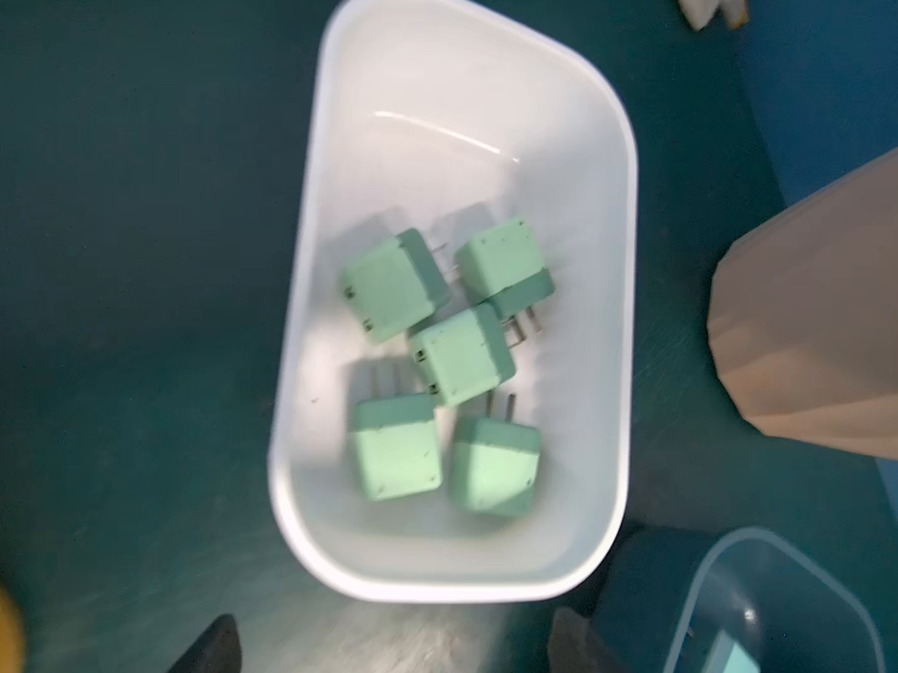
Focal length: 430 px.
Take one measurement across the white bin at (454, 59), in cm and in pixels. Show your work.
True span: about 24.6 cm
Opposite edges: (431, 603), (506, 17)
Span in the image = sqrt((506 - 431)^2 + (603 - 17)^2) = 591 px
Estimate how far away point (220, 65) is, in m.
0.22
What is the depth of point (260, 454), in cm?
20.9
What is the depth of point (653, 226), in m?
0.30
